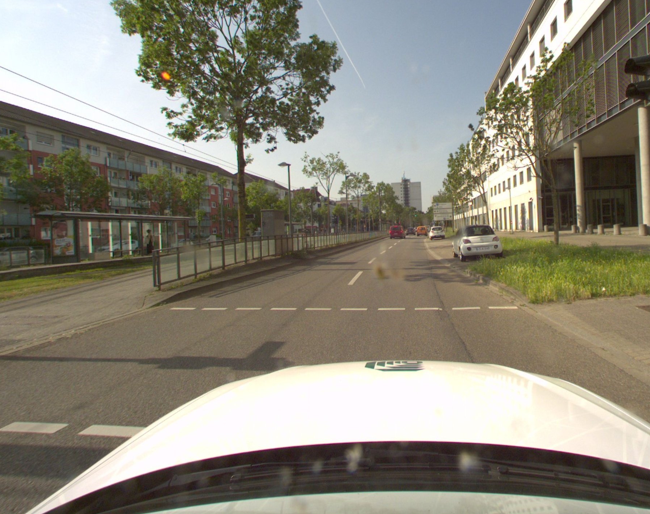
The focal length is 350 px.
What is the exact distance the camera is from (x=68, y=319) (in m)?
7.61

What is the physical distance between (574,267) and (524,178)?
32.1 m

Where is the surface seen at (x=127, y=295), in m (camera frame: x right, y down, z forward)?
(-4.42, 0.84, 9.29)

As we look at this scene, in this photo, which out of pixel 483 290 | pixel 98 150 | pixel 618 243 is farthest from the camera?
pixel 98 150

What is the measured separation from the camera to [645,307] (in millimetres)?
4877

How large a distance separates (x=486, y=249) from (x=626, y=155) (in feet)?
94.6

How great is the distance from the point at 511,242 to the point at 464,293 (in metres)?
11.6

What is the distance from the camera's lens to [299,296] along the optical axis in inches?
337

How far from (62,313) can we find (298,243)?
11.4 metres

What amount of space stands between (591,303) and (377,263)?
31.6ft

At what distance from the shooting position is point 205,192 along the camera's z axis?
3124 cm

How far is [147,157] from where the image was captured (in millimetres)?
59375

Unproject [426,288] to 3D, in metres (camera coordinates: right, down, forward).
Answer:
(2.56, 0.78, 8.49)

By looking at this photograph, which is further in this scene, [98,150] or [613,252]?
[98,150]

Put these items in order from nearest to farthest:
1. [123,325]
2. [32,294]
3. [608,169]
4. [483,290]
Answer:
[123,325] < [483,290] < [32,294] < [608,169]

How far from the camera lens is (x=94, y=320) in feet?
24.5

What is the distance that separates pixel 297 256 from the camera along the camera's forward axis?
17.8m

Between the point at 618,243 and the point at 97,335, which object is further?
the point at 618,243

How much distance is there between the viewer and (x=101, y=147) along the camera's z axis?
51.8 m

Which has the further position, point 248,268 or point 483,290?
point 248,268

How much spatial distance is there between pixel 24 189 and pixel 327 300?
107 ft

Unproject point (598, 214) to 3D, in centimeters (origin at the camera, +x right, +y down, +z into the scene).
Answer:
(3031, -445, 3398)

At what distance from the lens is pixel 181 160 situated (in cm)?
6610
